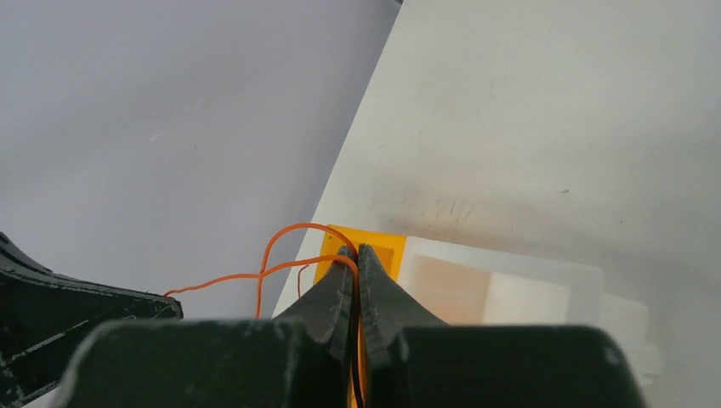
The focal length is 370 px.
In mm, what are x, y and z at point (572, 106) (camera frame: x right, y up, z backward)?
(149, 69, -247)

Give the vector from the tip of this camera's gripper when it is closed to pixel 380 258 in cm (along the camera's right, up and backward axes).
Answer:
(1.9, -2.0, -11.7)

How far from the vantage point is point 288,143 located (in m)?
0.579

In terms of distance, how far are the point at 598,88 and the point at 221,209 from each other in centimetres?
50.7

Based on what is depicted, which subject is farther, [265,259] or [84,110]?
[265,259]

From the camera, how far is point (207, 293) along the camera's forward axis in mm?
615

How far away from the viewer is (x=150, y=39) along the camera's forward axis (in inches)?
18.08

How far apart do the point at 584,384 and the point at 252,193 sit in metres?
0.586

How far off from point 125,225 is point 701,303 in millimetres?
607

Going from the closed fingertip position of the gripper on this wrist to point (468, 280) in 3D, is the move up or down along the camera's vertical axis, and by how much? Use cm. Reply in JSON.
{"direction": "down", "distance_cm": 3.3}

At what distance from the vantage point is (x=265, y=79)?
1.749ft

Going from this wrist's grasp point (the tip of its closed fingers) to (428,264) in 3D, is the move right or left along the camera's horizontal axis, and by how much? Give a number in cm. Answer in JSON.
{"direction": "right", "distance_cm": 4.7}

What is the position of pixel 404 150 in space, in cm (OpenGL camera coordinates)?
(5.3, 6.3, -40.3)

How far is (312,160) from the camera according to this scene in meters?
0.605

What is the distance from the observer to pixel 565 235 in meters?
0.229

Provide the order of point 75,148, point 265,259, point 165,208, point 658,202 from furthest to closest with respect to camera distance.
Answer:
point 265,259, point 165,208, point 75,148, point 658,202

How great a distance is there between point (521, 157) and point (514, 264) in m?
0.133

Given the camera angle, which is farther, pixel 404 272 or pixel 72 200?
pixel 72 200

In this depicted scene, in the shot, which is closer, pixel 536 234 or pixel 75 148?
pixel 536 234

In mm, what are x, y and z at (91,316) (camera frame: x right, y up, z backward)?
(-151, -62, -207)

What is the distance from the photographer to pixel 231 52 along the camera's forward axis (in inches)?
19.80

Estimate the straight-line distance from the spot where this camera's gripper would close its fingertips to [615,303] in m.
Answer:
0.153

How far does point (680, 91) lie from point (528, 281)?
0.475 ft

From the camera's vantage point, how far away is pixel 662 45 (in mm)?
209

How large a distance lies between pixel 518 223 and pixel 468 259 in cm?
9.1

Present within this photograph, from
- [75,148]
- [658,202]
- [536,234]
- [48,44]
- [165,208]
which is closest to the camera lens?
[658,202]

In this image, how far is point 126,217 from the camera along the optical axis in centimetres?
51.8
